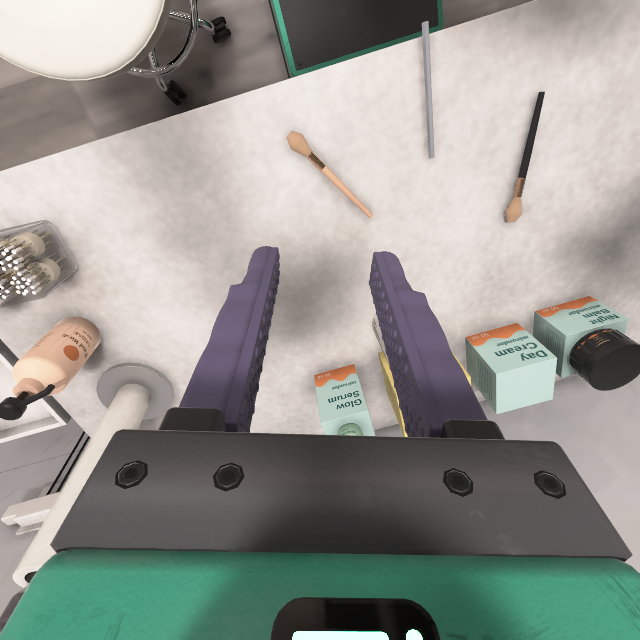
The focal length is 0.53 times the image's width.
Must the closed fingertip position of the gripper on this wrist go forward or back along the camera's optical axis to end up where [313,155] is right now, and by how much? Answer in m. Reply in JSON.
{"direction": "forward", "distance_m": 0.302}

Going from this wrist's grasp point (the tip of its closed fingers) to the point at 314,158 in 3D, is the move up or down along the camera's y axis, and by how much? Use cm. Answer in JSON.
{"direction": "up", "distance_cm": 19.0}

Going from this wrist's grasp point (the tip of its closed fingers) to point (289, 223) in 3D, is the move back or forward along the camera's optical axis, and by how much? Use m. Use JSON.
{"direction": "forward", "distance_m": 0.356}

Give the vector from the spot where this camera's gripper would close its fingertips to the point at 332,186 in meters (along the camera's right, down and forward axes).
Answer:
(0.015, -0.165, 0.336)

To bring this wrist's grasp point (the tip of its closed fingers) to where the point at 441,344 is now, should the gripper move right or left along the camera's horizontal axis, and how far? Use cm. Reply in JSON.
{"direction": "right", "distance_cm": 3.4}

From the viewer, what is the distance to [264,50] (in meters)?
1.052

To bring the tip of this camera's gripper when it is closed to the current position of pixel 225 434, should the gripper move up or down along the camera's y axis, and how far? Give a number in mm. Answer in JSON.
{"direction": "down", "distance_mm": 46}

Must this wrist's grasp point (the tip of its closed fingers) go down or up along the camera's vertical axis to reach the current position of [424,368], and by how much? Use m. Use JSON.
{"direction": "down", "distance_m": 0.039}

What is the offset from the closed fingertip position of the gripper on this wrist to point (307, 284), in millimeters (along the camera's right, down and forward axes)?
(-23, -32, 409)

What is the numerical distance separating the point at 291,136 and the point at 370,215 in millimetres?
153

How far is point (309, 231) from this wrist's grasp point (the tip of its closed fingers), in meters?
0.381

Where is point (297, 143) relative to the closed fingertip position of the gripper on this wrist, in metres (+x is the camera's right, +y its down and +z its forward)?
(-0.032, -0.203, 0.291)

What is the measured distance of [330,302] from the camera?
1.957ft

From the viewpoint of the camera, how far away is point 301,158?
18.90 inches

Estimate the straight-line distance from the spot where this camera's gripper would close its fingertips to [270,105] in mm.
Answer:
377

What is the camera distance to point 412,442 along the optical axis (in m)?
0.063

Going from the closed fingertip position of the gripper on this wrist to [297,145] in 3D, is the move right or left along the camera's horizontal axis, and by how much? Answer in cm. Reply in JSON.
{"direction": "left", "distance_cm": 3.2}

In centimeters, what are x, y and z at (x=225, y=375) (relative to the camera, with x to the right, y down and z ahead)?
(-2.4, 1.4, 8.9)
